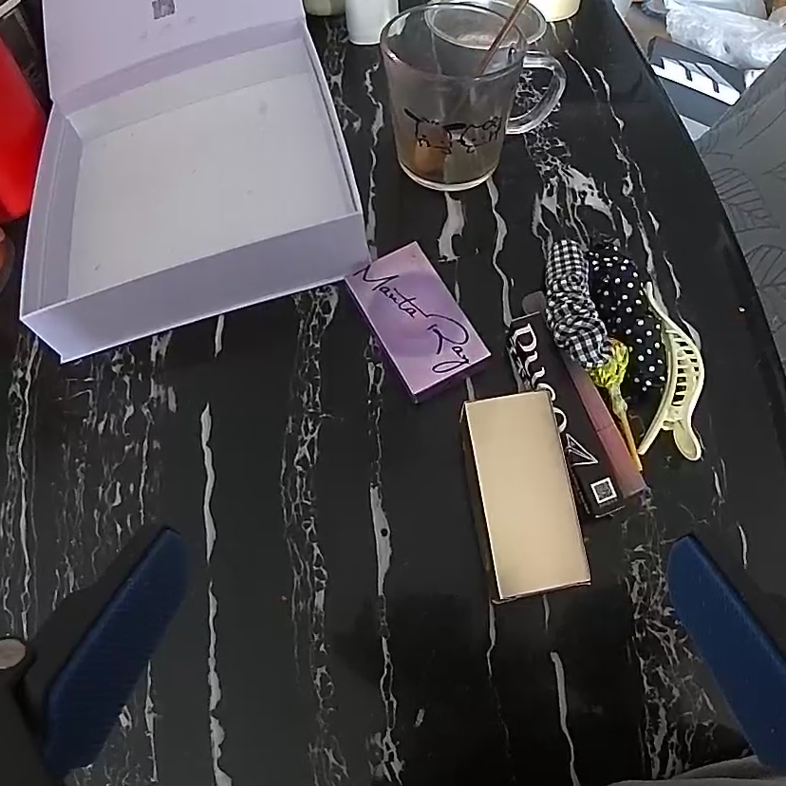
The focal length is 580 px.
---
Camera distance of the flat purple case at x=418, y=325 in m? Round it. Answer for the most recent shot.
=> 0.33
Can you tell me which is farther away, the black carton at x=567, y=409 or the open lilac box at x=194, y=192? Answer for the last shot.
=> open lilac box
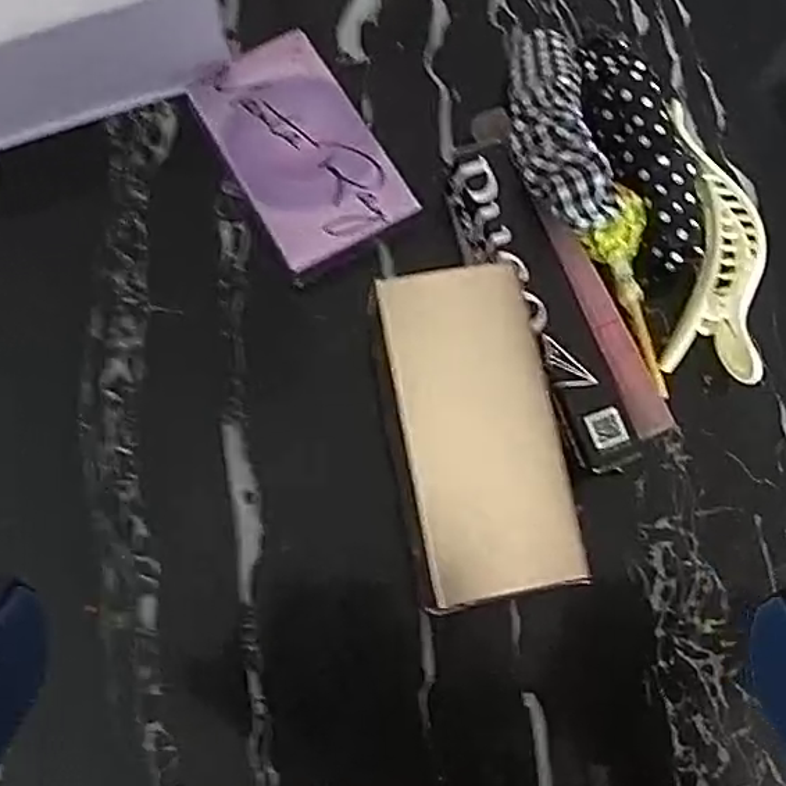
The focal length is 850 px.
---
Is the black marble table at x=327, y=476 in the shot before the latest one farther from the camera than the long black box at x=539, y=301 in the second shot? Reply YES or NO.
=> YES
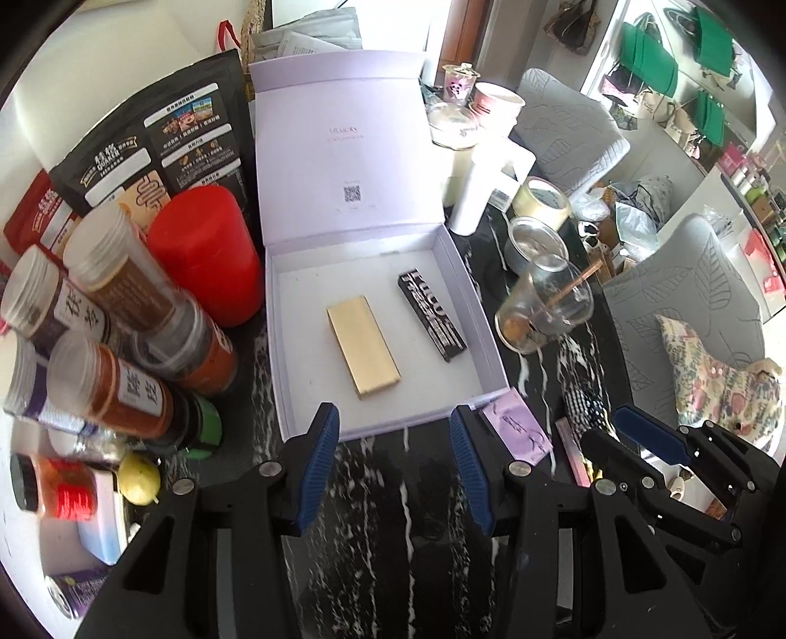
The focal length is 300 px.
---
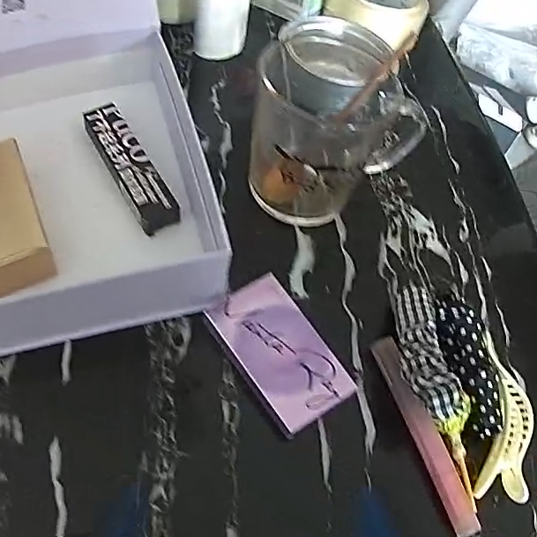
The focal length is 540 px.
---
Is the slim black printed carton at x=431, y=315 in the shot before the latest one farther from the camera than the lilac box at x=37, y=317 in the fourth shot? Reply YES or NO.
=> YES
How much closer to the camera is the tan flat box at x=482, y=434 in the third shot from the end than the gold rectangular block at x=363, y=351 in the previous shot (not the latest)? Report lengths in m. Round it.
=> 0.05
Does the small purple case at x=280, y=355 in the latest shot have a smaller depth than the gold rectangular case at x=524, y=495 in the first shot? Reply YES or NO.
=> NO
